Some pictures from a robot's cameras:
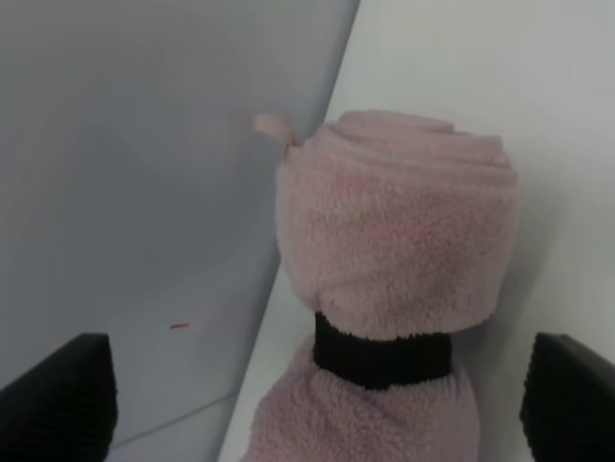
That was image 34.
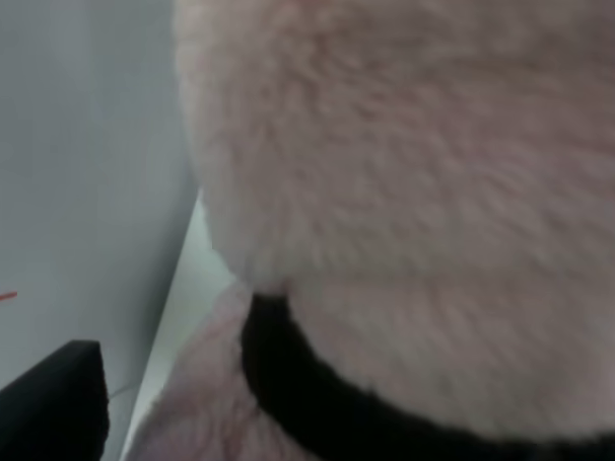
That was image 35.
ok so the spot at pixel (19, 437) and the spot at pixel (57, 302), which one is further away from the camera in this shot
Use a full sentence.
Comparing the spot at pixel (57, 302) and the spot at pixel (19, 437), the more distant object is the spot at pixel (57, 302).
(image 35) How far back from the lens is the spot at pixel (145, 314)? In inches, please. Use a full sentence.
The distance between the lens and the spot at pixel (145, 314) is 9.9 inches.
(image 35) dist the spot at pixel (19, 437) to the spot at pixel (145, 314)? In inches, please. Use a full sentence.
The distance from the spot at pixel (19, 437) to the spot at pixel (145, 314) is 6.7 inches.
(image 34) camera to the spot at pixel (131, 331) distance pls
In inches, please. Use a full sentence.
The spot at pixel (131, 331) sits 11.7 inches from the camera.
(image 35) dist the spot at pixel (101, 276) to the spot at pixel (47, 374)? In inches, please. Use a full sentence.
Between the spot at pixel (101, 276) and the spot at pixel (47, 374), the distance is 5.0 inches.
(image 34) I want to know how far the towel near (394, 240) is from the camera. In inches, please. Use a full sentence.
Relative to the camera, the towel near (394, 240) sits at a depth of 8.1 inches.
